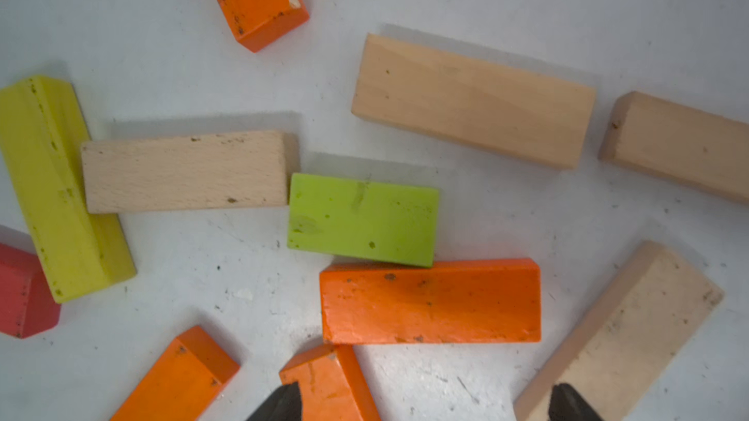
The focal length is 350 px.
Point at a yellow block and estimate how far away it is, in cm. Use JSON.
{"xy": [36, 117], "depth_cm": 14.8}
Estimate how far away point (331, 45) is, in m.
0.150
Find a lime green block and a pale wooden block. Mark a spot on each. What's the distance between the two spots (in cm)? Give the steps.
Lime green block: pixel (350, 219), depth: about 14.1 cm
Pale wooden block: pixel (519, 113), depth: about 13.3 cm
Difference across the image: about 7.6 cm
Depth difference = 14.1 - 13.3 = 0.8 cm
Total distance = sqrt(difference across the image^2 + depth difference^2) = sqrt(7.6^2 + 0.8^2) = 7.6 cm
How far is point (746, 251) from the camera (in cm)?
14.3
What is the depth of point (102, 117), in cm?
16.1
